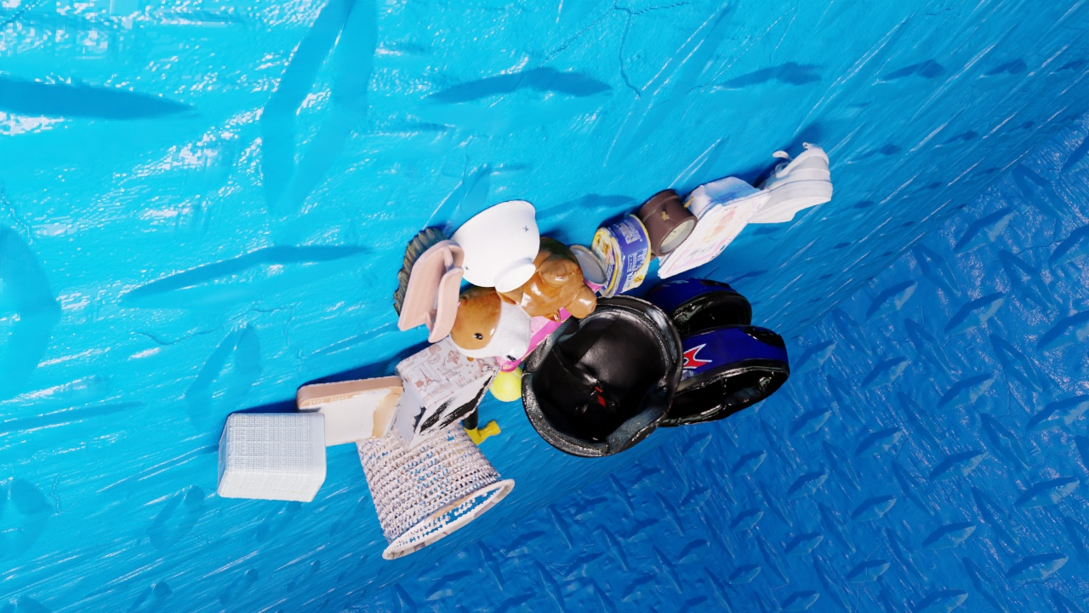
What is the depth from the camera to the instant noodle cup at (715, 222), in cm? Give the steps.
Edge pixels: (745, 181), (659, 277)
Actual size parallel to the image plane ≈ 19.2 cm
Apparent size = √((745 − 659)² + (277 − 181)²) = 129 px
Focal length ≈ 780 px
Depth = focal length × actual size ÷ apparent size = 780 × 19.2 ÷ 129 = 116.1 cm
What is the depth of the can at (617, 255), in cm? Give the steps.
Edge pixels: (621, 215), (621, 293)
Actual size parallel to the image plane ≈ 10.8 cm
Apparent size = 293 − 215 = 78 px
Depth = focal length × actual size ÷ apparent size = 780 × 10.8 ÷ 78 = 108.0 cm
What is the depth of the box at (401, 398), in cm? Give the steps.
Edge pixels: (325, 428), (495, 371)
Actual size parallel to the image plane ≈ 24.6 cm
Apparent size = √((495 − 325)² + (428 − 371)²) = 179 px
Depth = focal length × actual size ÷ apparent size = 780 × 24.6 ÷ 179 = 107.2 cm
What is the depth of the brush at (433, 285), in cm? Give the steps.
Edge pixels: (447, 237), (428, 339)
Actual size parallel to the image plane ≈ 11.1 cm
Apparent size = √((447 − 428)² + (339 − 237)²) = 104 px
Depth = focal length × actual size ÷ apparent size = 780 × 11.1 ÷ 104 = 83.2 cm
